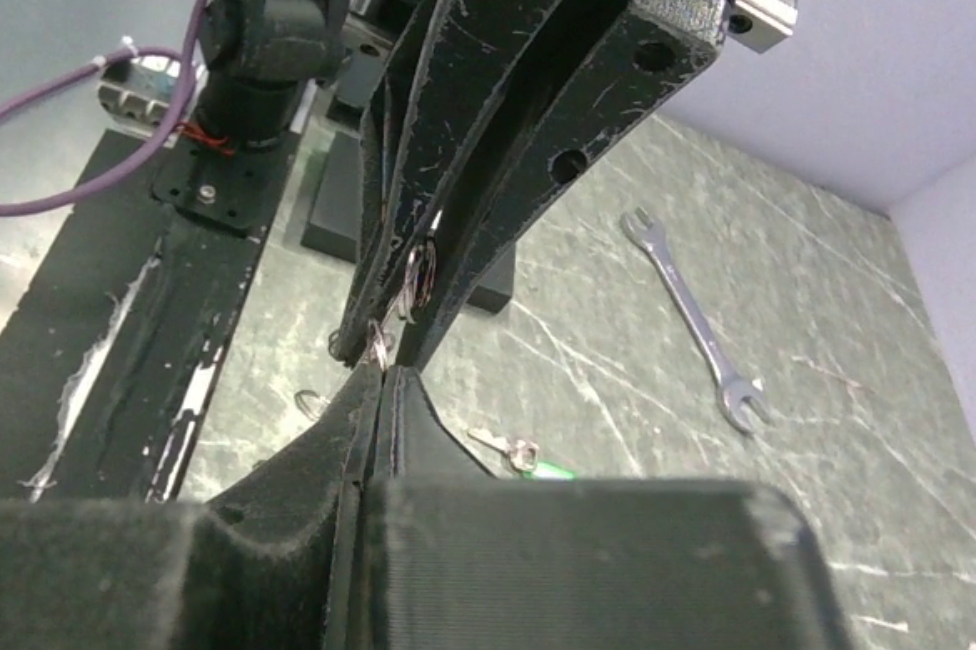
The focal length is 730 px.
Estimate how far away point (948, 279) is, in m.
0.796
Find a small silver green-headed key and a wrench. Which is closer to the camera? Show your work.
Small silver green-headed key: at (519, 452), depth ~ 49.2 cm
Wrench: at (739, 394), depth ~ 60.4 cm
Compare the depths: 49.2 < 60.4
Closer to the camera: small silver green-headed key
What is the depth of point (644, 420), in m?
0.552
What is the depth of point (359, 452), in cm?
9.8
